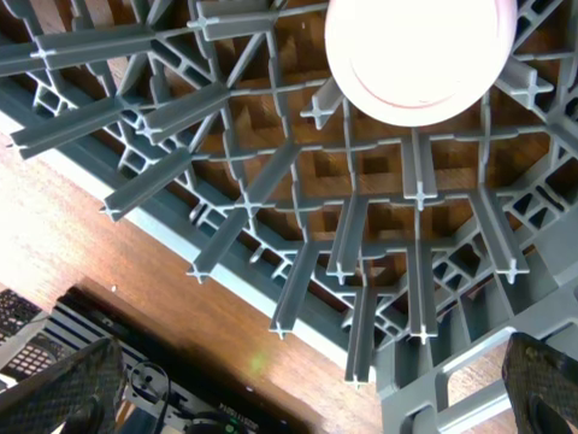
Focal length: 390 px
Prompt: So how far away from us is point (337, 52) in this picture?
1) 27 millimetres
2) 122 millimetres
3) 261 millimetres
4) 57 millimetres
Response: 2) 122 millimetres

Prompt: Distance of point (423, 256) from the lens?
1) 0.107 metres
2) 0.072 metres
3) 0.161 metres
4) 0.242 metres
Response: 4) 0.242 metres

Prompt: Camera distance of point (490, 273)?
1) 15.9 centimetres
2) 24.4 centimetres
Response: 2) 24.4 centimetres

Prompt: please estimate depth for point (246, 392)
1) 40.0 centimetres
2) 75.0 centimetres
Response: 1) 40.0 centimetres

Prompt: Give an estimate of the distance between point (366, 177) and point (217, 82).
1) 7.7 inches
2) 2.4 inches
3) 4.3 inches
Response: 3) 4.3 inches

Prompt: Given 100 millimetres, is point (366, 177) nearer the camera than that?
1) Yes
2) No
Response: 2) No

